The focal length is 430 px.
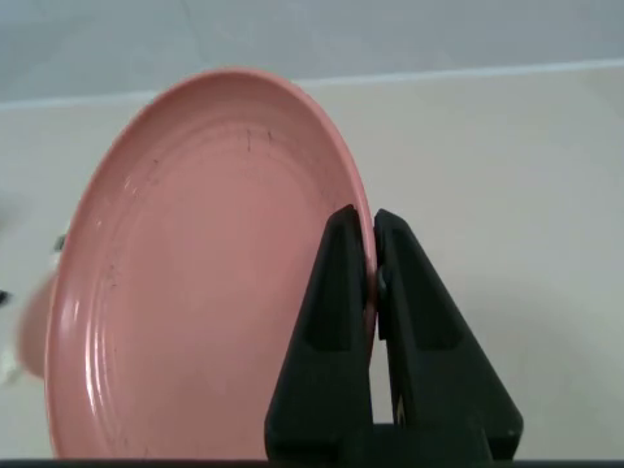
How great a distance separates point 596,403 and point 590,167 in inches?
9.38

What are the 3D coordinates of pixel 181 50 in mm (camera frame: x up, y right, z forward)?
(289, -204, 676)

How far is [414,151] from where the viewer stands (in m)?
0.48

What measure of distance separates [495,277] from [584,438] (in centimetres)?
12.7

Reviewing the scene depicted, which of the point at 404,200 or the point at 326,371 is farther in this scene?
the point at 404,200

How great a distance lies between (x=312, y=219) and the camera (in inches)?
5.68

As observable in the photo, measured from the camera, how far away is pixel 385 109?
1.802 ft

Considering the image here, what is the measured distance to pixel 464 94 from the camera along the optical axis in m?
0.53

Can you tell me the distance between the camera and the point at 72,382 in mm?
183

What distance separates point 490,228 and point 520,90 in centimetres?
24.0

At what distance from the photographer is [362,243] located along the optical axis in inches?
4.32

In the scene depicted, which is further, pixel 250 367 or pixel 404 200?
pixel 404 200

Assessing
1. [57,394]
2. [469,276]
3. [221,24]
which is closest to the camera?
[57,394]

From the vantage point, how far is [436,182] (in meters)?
0.43

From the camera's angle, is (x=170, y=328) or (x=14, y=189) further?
(x=14, y=189)

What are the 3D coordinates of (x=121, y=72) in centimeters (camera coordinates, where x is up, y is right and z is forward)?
(27.9, -32.7, 74.8)

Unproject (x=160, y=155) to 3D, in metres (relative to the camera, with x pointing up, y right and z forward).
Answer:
(0.034, -0.065, 0.188)

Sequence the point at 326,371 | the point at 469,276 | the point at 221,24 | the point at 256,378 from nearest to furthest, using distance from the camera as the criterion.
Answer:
the point at 326,371 → the point at 256,378 → the point at 469,276 → the point at 221,24

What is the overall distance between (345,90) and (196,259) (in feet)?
1.64

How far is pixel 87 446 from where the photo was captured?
17.0cm

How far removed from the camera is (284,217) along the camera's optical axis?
0.15 m

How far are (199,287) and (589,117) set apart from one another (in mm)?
464

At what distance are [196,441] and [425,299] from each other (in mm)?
109
